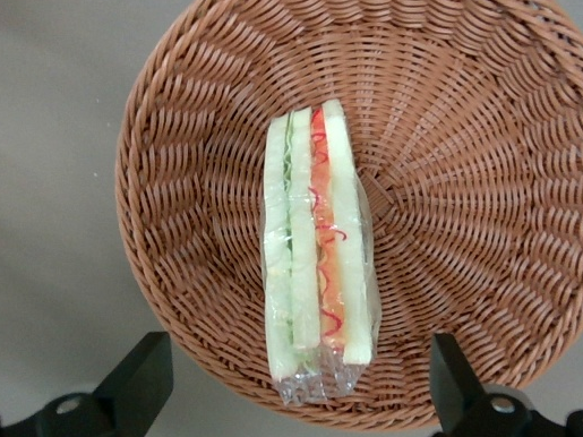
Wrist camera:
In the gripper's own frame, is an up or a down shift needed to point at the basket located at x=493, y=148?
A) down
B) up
B
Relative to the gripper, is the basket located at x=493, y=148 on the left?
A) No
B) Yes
A
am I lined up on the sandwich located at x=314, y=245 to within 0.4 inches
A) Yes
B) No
B
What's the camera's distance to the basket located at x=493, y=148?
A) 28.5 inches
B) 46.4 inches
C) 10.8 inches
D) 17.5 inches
C
